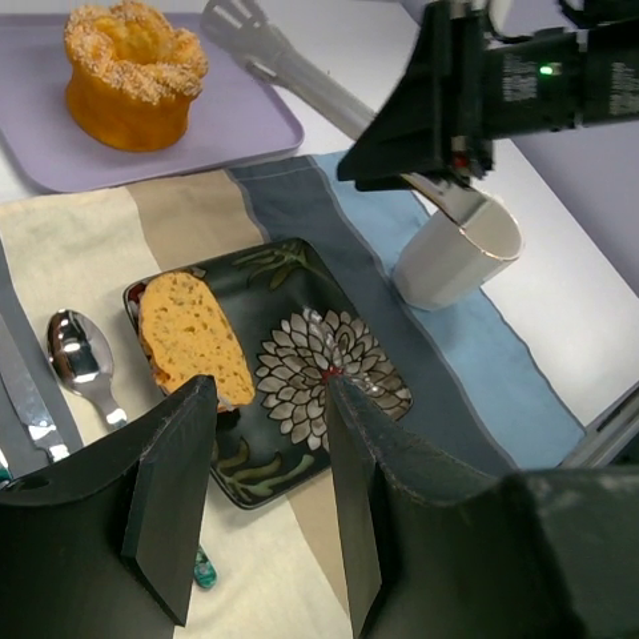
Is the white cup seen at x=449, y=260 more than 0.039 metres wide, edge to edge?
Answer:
yes
